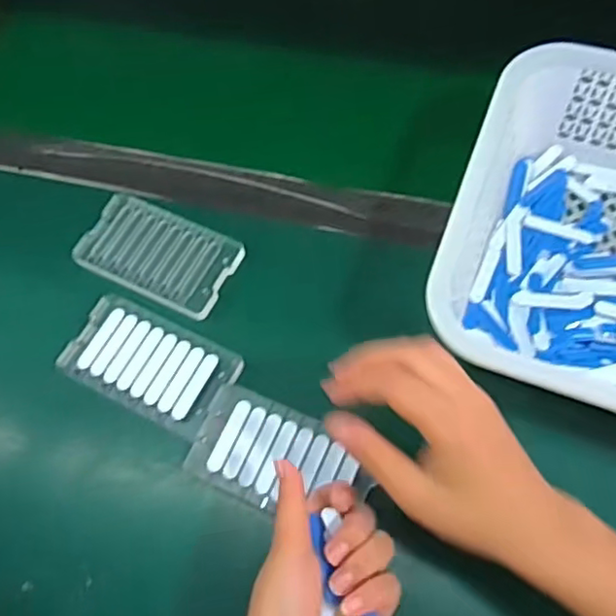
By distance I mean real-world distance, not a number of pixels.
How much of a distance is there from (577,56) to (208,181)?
30.4 cm

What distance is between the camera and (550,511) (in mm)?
305

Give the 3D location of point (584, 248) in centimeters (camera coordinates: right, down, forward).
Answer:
(21.2, -4.6, 47.9)

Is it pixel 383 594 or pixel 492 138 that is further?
pixel 492 138

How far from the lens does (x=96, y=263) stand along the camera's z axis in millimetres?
493

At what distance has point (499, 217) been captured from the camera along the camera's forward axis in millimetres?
494

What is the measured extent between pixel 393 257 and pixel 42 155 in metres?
0.33

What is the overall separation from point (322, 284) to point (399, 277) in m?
0.06

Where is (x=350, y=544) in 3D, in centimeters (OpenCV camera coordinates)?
(2.3, 12.9, 34.1)

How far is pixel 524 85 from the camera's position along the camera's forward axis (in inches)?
18.33

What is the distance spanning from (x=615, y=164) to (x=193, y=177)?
35.1cm

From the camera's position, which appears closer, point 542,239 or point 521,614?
point 521,614

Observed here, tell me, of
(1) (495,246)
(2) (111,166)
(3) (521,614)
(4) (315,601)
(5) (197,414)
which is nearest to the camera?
(4) (315,601)

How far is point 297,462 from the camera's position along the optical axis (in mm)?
415

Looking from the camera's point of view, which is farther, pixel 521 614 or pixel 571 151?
pixel 571 151

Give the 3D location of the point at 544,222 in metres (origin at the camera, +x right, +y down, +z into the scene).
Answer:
(0.186, -0.067, 0.490)

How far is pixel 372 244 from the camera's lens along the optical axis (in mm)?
498

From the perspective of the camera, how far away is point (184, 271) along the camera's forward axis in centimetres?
48.4

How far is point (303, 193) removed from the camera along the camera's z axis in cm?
52.1

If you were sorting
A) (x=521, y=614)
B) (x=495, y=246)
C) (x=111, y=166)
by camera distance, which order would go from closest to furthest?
(x=521, y=614) → (x=495, y=246) → (x=111, y=166)

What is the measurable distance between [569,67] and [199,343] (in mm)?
346

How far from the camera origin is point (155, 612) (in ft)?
1.29

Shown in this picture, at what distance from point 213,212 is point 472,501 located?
12.31 inches
